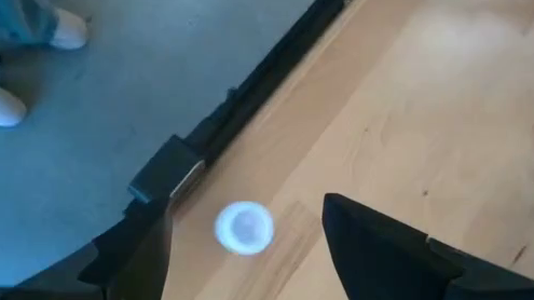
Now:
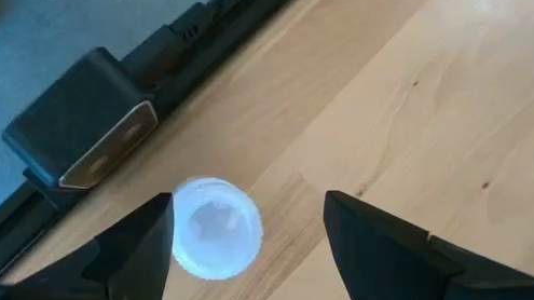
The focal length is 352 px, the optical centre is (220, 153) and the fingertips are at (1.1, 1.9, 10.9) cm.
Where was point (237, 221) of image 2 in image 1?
[259, 221]
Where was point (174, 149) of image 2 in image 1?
[214, 188]
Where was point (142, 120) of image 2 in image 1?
[198, 172]
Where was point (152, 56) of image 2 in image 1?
[201, 136]
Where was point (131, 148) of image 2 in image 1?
[190, 189]
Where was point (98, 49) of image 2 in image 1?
[173, 136]
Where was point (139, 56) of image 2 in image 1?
[194, 136]
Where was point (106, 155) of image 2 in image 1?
[179, 193]
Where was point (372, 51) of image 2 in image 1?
[334, 113]
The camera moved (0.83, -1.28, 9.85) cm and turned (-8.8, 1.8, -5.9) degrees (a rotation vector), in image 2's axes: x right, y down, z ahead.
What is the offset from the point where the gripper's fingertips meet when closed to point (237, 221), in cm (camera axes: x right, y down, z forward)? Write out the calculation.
In image 1: (259, 221)
Lens distortion: small
Corrected for the turn = (259, 221) rotated by (8.8, -1.8, 5.9) degrees = (243, 169)
Parallax in y = 169 - 221 = -52 px
Pixels from centre = 169 - 153 = 16 px
Depth = (focal length · move down - pixels from centre · move ahead) / parallax = (352 · (-1.28) - 16 · 9.85) / (-52) = (-450.56 - 157.6) / (-52) = -608.16 / (-52) = 11.7 cm
Right of the camera = (x - centre x) · depth / focal length = (237 - 220) · 11.7 / 352 = 0.6 cm
Down from the camera = (y - centre y) · depth / focal length = (221 - 153) · 11.7 / 352 = 2.3 cm
From the fingertips = (right, down, depth) - fingertips = (0.6, 2.3, 11.7) - (1.1, 1.9, 10.9) = (-0.5, 0.4, 0.8) cm
Between the fingers? maybe
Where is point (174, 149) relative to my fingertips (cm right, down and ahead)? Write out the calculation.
In image 1: (214, 188)
Lens distortion: small
Corrected for the turn = (214, 188) rotated by (8.8, -1.8, 5.9) degrees = (202, 133)
Parallax in x = 202 - 174 = 28 px
Pixels from centre = 202 - 220 = -18 px
Depth = (focal length · move right - pixels from centre · move ahead) / parallax = (352 · 0.83 - (-18) · 9.85) / 28 = (292.16 - (-177.3)) / 28 = 469.46 / 28 = 16.8 cm
Right of the camera = (x - centre x) · depth / focal length = (174 - 220) · 16.8 / 352 = -2.2 cm
Down from the camera = (y - centre y) · depth / focal length = (149 - 153) · 16.8 / 352 = -0.2 cm
From the fingertips = (right, down, depth) - fingertips = (-2.2, -0.2, 16.8) - (1.1, 1.9, 10.9) = (-3.3, -2.1, 5.9) cm
Between the fingers? no
